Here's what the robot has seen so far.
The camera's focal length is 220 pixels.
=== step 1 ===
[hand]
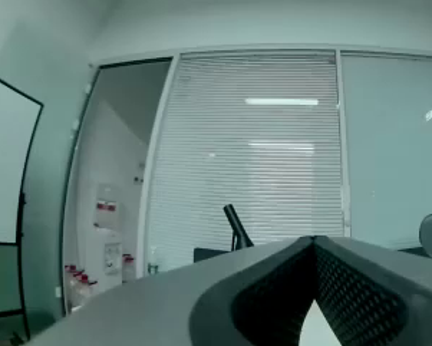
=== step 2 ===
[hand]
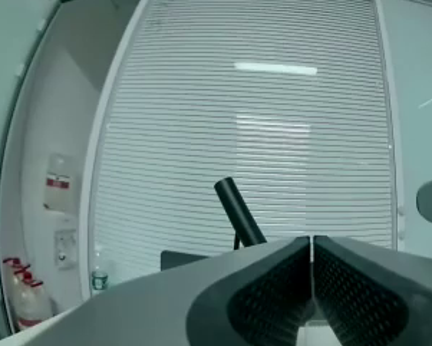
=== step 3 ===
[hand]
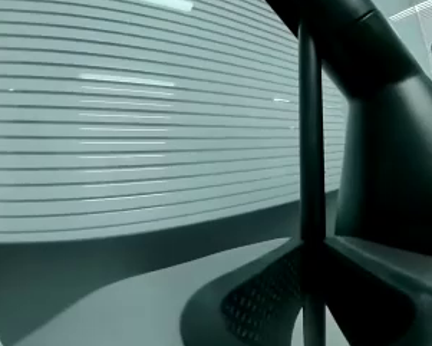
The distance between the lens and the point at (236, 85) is 0.44m.
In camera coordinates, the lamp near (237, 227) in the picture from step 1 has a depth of 0.93m.
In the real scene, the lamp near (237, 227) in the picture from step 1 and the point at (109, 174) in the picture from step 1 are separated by 1.71m, point to point.
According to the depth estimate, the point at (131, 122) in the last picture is 0.38m from the camera.
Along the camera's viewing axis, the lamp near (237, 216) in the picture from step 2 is 0.44m out.
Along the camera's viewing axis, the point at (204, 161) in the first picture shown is 1.43m out.
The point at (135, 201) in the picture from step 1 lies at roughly 2.35m from the camera.
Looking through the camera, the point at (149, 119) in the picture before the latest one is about 0.93m away.
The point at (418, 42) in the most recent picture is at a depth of 0.88m.
